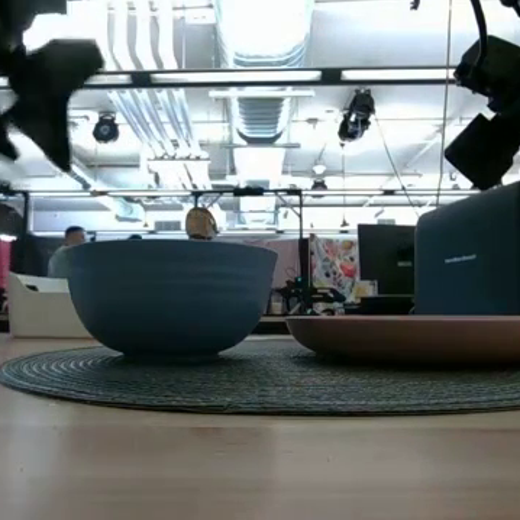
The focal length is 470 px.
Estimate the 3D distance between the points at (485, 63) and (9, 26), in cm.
43.8
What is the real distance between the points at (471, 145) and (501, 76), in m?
0.071
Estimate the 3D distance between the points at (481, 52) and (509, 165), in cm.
11.9
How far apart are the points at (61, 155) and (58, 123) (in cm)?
2.6
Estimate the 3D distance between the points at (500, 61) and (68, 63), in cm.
42.5
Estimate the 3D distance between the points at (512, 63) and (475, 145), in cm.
8.7
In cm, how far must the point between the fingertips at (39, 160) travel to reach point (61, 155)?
3.7
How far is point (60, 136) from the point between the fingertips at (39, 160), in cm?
4.7
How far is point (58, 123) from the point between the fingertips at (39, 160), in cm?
5.5
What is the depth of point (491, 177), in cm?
47.6
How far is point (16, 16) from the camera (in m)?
0.308
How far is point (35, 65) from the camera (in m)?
0.265
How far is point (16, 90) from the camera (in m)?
0.278
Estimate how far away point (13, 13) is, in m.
0.306
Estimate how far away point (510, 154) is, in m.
0.481
